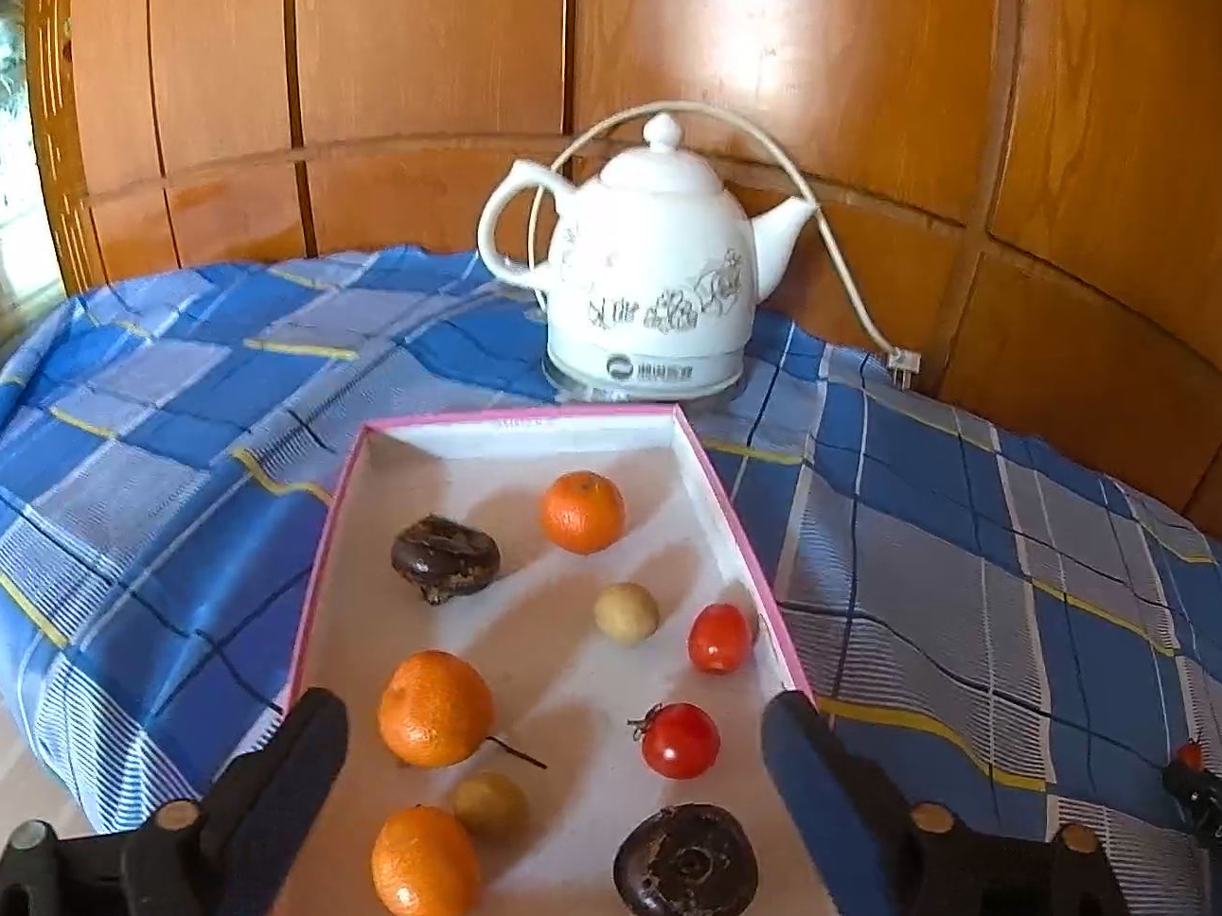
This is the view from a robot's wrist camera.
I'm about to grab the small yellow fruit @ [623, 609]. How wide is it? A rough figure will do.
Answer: 3 cm
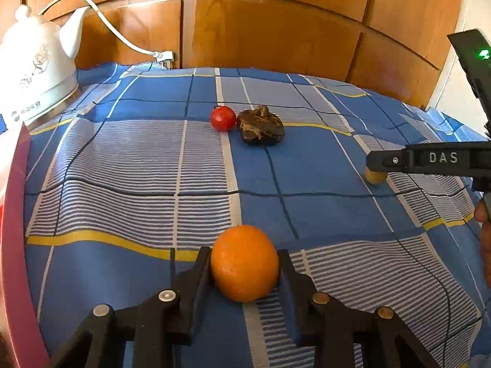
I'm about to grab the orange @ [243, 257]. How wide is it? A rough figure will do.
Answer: 3 cm
